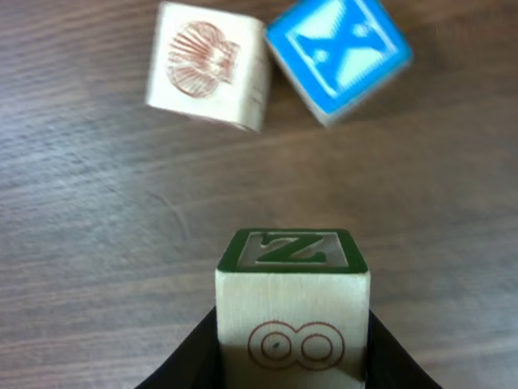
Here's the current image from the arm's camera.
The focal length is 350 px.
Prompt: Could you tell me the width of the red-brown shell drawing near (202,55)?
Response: 0.8 inches.

